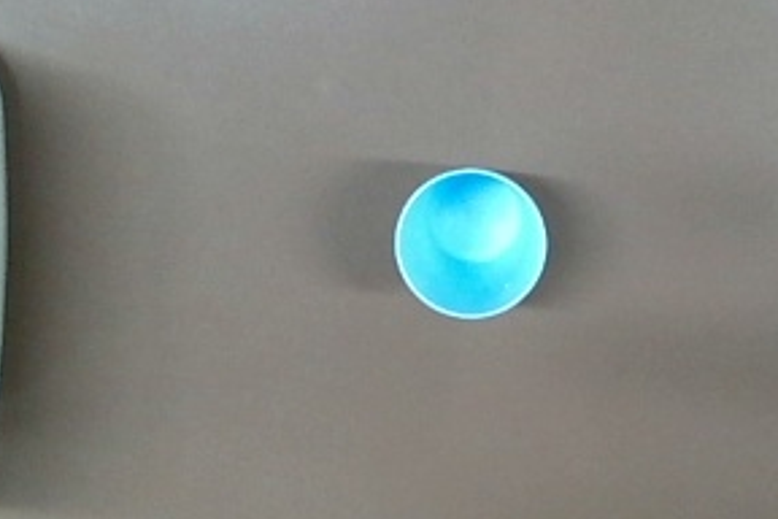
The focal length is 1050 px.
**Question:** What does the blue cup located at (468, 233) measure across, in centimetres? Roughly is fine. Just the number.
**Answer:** 8

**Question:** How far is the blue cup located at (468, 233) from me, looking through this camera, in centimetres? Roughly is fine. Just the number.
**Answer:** 60

